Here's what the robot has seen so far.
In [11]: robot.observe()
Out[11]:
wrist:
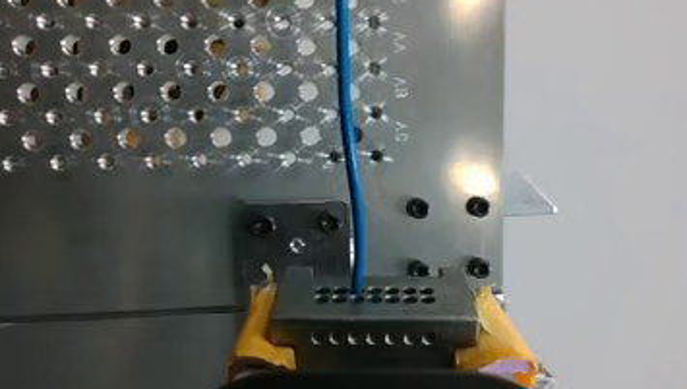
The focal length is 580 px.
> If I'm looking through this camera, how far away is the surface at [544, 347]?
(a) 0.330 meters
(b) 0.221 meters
a
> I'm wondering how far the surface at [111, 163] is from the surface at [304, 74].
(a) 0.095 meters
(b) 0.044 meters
a
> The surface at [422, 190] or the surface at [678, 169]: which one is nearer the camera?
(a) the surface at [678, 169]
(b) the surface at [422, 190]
b
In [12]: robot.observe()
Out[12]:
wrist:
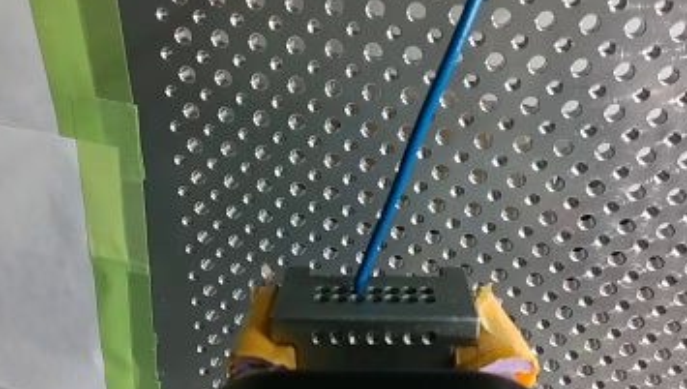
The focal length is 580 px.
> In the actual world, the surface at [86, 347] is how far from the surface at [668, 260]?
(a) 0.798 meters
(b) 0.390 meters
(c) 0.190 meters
b
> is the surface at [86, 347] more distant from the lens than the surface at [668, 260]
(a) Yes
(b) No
a
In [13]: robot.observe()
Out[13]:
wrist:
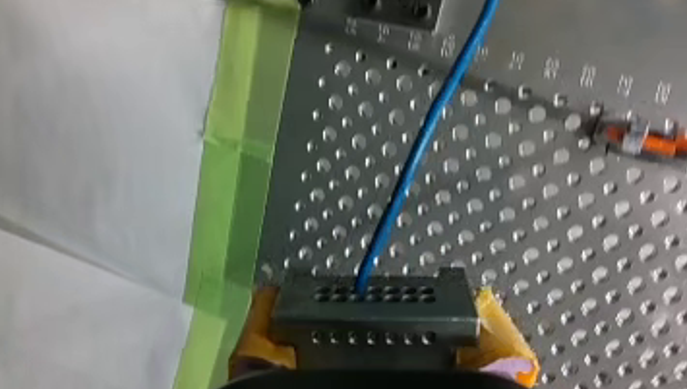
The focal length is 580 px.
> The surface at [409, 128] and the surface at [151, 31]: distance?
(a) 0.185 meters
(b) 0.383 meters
a
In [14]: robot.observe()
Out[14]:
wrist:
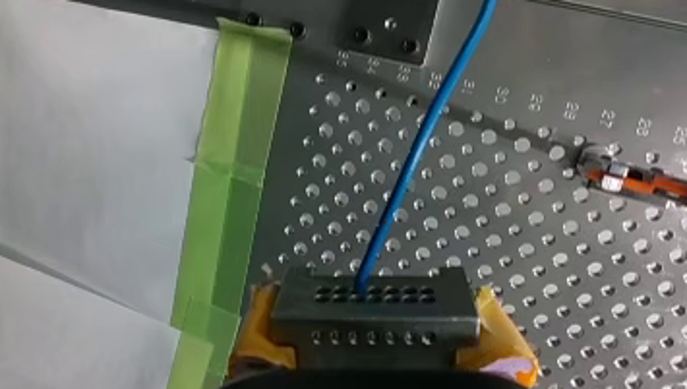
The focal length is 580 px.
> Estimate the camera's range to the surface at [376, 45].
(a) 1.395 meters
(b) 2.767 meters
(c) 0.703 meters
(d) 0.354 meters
d
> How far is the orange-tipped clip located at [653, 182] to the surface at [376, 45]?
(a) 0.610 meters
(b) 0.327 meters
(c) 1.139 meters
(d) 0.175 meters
d
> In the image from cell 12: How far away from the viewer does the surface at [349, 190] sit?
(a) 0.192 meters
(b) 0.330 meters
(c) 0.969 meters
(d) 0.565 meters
b
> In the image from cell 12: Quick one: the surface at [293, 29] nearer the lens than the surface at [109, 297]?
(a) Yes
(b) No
a
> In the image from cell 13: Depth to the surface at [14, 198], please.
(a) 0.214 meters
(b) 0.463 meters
b
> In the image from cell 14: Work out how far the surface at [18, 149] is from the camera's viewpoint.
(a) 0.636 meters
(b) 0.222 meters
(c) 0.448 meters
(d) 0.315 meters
c
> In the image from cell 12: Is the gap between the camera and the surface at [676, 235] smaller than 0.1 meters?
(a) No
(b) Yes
a
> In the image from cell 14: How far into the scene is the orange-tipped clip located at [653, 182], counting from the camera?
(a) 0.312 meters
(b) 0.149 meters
a
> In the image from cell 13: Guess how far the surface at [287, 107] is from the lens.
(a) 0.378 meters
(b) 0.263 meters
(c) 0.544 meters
a
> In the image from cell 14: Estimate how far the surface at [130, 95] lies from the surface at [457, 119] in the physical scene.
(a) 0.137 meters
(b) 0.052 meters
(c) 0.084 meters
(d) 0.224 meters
d
